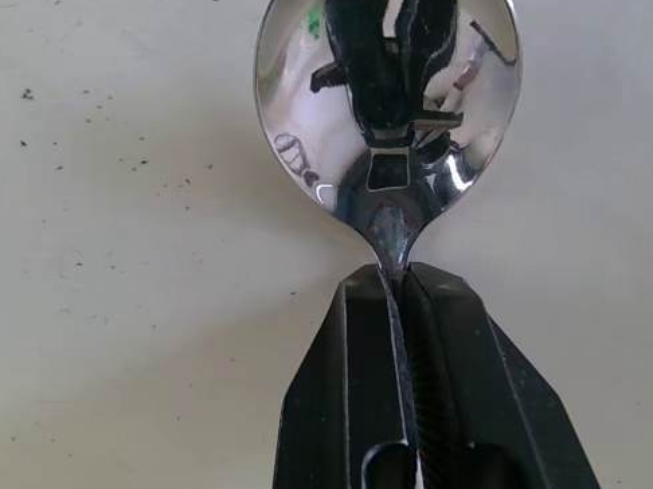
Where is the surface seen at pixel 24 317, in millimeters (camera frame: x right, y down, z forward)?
(-61, 15, 105)

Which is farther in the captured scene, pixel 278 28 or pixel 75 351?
pixel 75 351

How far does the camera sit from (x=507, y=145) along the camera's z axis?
10.3 cm

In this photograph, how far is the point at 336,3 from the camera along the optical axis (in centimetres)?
8.2

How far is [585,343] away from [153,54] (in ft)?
0.333

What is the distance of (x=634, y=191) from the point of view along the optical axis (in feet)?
0.341

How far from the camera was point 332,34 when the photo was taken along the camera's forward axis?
0.084 metres

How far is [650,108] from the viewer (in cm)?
10.2

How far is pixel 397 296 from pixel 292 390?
3.4cm

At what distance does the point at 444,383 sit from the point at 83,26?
0.297ft

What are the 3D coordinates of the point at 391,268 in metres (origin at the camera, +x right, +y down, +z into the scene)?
(0.012, 0.004, 0.095)

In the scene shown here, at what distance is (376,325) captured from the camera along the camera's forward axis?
2.98 inches

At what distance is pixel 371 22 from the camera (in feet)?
0.271

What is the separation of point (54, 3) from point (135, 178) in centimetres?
3.6

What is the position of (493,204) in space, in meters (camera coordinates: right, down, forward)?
(0.033, -0.008, 0.104)

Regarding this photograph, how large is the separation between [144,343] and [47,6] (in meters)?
0.068

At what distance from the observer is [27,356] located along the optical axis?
0.349ft

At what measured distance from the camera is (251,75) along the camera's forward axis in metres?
0.101
